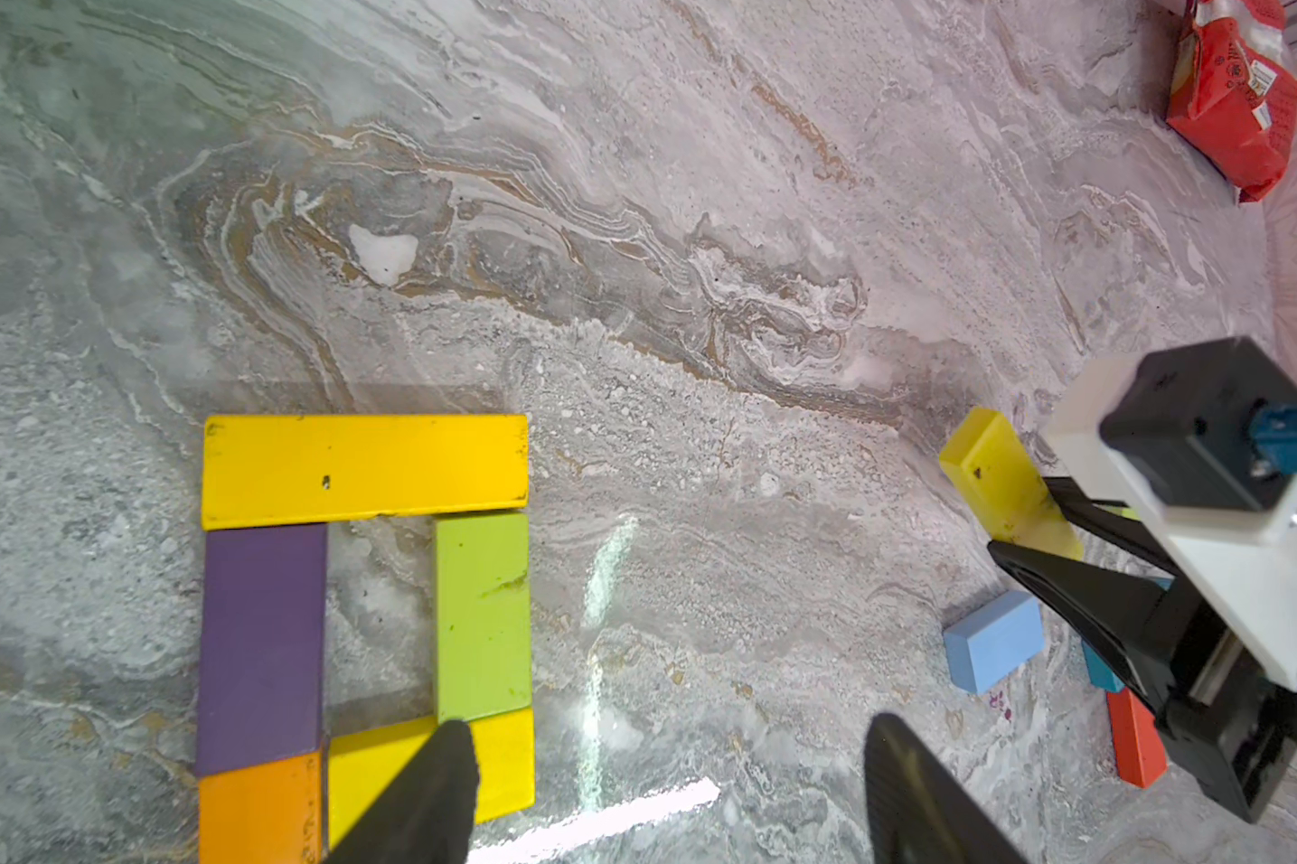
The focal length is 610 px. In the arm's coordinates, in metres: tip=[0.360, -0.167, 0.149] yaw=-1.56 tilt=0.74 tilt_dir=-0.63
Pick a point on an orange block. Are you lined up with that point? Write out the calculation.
Orange block: at (259, 806)
Spot straight below the gripper: (495, 601)
Offset right in the picture ≈ -0.063 m
Offset up in the picture ≈ -0.046 m
Picture right, in the arm's axes = (cos(yaw), sin(yaw)) = (cos(-1.56), sin(-1.56)) = (0.011, -1.000)
Picture up, in the arm's axes = (-sin(yaw), cos(yaw)) = (1.000, 0.011)
Move = offset right * picture right + offset up * picture up = -0.063 * (0.011, -1.000) + (-0.046) * (1.000, 0.011) = (-0.047, 0.062) m
Target = tip + move = (0.360, -0.167) + (-0.047, 0.062) = (0.313, -0.105) m
Length of the move = sqrt((-0.047)^2 + 0.062^2) = 0.078 m
Lined up (within 0.02 m)? 0.078 >= 0.02, so no
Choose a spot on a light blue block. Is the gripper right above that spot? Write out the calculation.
Light blue block: at (995, 637)
Spot straight below the gripper: (495, 601)
Offset right in the picture ≈ 0.257 m
Offset up in the picture ≈ -0.043 m
Picture right, in the arm's axes = (cos(yaw), sin(yaw)) = (cos(-1.56), sin(-1.56)) = (0.011, -1.000)
Picture up, in the arm's axes = (-sin(yaw), cos(yaw)) = (1.000, 0.011)
Move = offset right * picture right + offset up * picture up = 0.257 * (0.011, -1.000) + (-0.043) * (1.000, 0.011) = (-0.040, -0.257) m
Target = tip + move = (0.360, -0.167) + (-0.040, -0.257) = (0.320, -0.424) m
Length of the move = sqrt((-0.040)^2 + (-0.257)^2) = 0.260 m
Lined up (within 0.02 m)? 0.260 >= 0.02, so no
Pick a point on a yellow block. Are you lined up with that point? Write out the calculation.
Yellow block: at (284, 467)
Spot straight below the gripper: (495, 601)
Offset right in the picture ≈ -0.061 m
Offset up in the picture ≈ 0.041 m
Picture right, in the arm's axes = (cos(yaw), sin(yaw)) = (cos(-1.56), sin(-1.56)) = (0.011, -1.000)
Picture up, in the arm's axes = (-sin(yaw), cos(yaw)) = (1.000, 0.011)
Move = offset right * picture right + offset up * picture up = -0.061 * (0.011, -1.000) + 0.041 * (1.000, 0.011) = (0.040, 0.061) m
Target = tip + move = (0.360, -0.167) + (0.040, 0.061) = (0.400, -0.106) m
Length of the move = sqrt(0.040^2 + 0.061^2) = 0.073 m
Lined up (within 0.02 m)? 0.073 >= 0.02, so no
